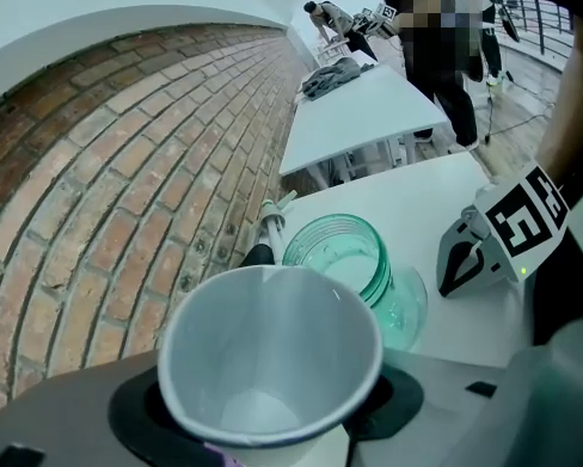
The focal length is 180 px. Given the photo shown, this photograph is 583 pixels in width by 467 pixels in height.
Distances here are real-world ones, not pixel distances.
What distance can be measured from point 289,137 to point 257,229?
1.892ft

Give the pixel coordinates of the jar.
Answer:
(353, 263)

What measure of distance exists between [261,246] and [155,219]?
23.0cm

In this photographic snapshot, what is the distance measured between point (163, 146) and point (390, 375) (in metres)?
0.511

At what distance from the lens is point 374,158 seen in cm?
147.6

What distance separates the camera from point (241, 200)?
0.535 metres

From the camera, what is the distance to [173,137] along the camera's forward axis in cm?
36.9

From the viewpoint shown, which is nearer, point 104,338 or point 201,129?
point 104,338

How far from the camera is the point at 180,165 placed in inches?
14.75

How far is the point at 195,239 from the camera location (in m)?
0.371

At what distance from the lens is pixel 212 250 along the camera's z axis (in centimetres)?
40.3

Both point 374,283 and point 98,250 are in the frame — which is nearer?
point 374,283

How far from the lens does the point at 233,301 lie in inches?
3.61

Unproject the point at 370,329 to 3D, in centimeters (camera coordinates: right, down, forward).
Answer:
(3.7, 4.2, 7.3)

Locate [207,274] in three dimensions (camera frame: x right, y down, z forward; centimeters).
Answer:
(-19.2, 9.2, 37.5)

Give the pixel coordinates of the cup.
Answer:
(269, 355)

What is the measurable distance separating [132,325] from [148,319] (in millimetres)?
33

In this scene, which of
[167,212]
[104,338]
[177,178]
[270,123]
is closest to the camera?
[104,338]

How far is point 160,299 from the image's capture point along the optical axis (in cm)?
27.2
